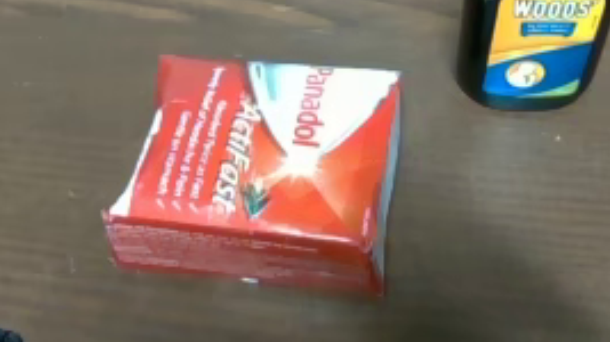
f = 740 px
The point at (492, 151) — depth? roughly 268 mm
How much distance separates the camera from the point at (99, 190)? roughly 271 mm
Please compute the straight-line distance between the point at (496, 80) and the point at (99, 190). roughly 148 mm
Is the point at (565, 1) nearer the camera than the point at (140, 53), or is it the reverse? the point at (565, 1)
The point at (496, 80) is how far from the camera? roughly 265 mm
